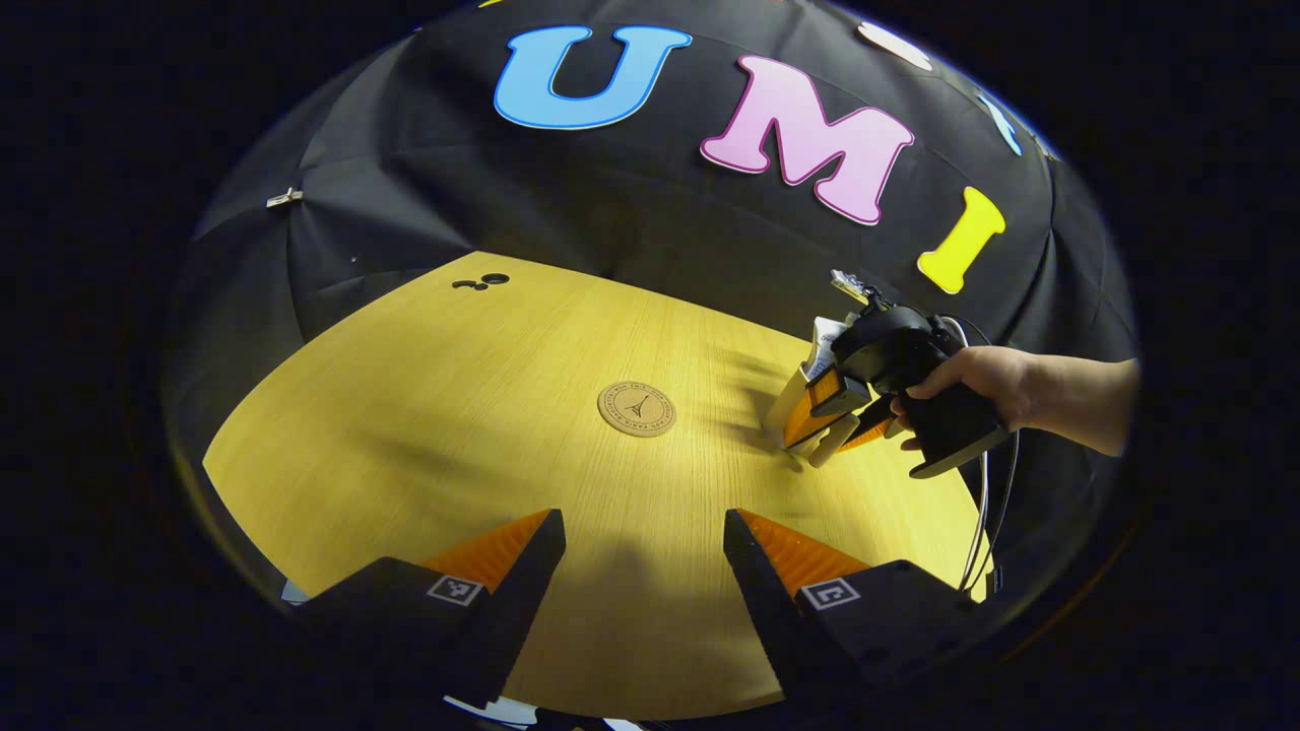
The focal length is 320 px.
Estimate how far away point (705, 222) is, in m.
0.512
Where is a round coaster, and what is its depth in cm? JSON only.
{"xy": [634, 404], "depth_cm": 35.5}
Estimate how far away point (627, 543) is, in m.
0.219
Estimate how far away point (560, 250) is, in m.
0.582
